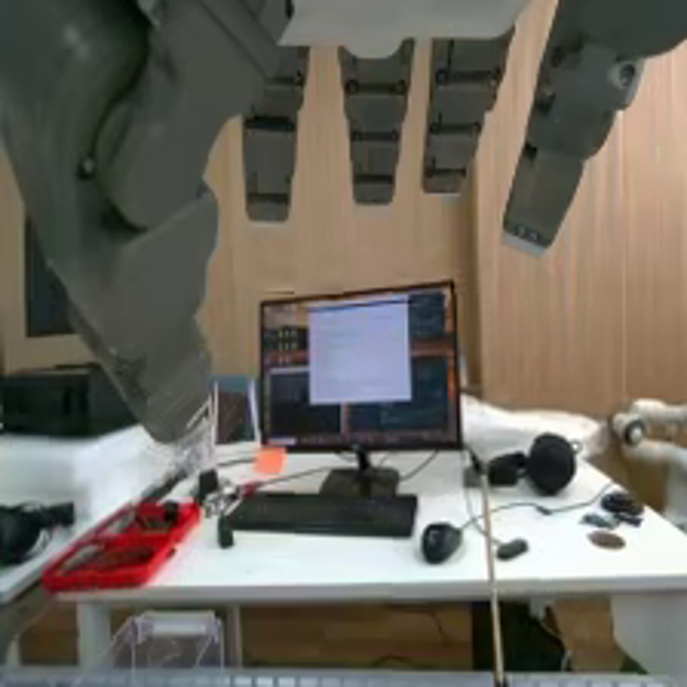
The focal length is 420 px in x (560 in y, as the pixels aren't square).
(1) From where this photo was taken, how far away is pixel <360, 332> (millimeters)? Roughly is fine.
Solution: About 1111 mm.
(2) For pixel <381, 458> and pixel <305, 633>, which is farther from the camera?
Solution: Pixel <305, 633>.
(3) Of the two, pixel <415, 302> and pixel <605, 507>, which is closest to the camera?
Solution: Pixel <605, 507>.
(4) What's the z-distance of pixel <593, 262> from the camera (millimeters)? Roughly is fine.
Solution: About 2445 mm.
